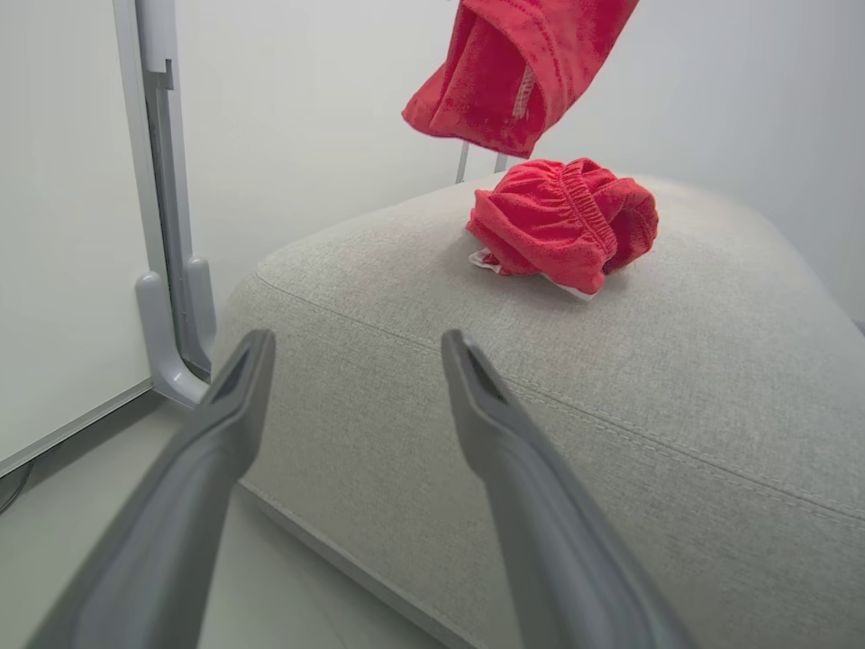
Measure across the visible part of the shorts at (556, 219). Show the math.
Actual size: about 13.6 cm
Opposite edges: (475, 199), (652, 243)
Size in pixels = sqrt((652 - 475)^2 + (243 - 199)^2) = 182 px
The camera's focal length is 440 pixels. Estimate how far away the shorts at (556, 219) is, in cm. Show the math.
Depth = focal length * actual size / size in pixels = 440 * 13.6 / 182 = 32.9 cm
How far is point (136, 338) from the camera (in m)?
0.619
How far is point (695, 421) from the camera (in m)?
0.247
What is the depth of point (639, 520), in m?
0.239
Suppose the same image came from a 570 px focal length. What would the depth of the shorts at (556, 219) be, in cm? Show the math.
Depth = focal length * actual size / size in pixels = 570 * 13.6 / 182 = 42.6 cm
